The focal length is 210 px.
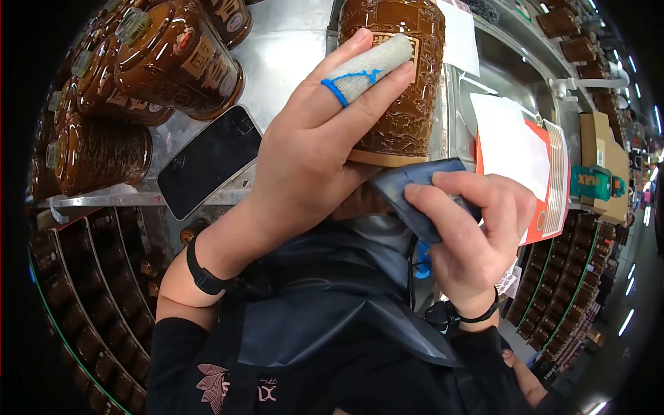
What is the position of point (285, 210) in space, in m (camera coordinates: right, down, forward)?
(-0.042, 0.001, 0.138)

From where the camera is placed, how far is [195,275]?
0.177 metres

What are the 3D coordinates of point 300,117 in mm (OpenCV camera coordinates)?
(-28, -53, 112)

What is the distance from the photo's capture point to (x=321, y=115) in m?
0.110

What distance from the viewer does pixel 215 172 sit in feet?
1.102

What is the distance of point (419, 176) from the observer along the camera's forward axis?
0.467 ft

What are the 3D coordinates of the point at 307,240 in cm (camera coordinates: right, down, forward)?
(-6.5, 4.8, 32.5)

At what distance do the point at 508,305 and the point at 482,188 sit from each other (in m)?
2.145

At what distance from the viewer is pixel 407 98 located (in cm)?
12.7

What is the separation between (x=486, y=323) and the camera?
0.227 meters

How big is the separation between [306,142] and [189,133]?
0.697 feet

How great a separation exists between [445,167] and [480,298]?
15.0 cm

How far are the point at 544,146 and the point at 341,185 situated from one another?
20.17 inches

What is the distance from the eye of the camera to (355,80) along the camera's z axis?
10.1cm

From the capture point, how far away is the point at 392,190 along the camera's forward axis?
5.37 inches

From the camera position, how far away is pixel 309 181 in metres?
0.123
